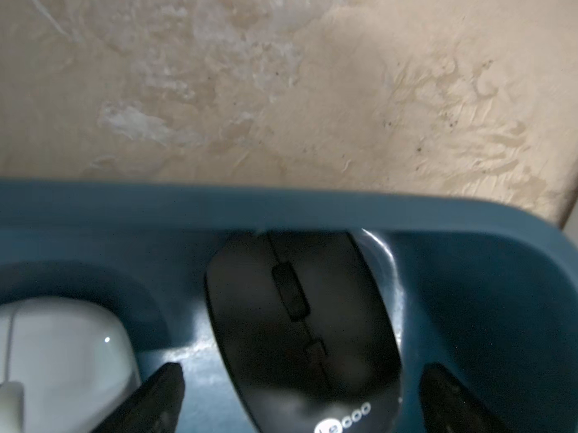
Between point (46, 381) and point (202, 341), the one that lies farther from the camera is point (202, 341).
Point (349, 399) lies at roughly 89 mm from the camera.
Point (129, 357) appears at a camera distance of 96 mm.
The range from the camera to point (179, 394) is 94 mm.
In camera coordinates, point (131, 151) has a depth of 90 mm.
